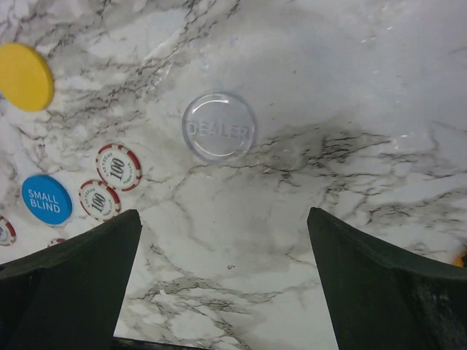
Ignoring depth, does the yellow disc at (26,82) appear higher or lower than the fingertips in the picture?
Higher
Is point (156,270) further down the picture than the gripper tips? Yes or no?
Yes
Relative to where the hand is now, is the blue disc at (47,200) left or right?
Left
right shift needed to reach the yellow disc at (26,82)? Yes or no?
No
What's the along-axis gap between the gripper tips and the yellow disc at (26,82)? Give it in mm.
116 millimeters
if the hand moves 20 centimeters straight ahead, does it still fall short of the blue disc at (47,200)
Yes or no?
No
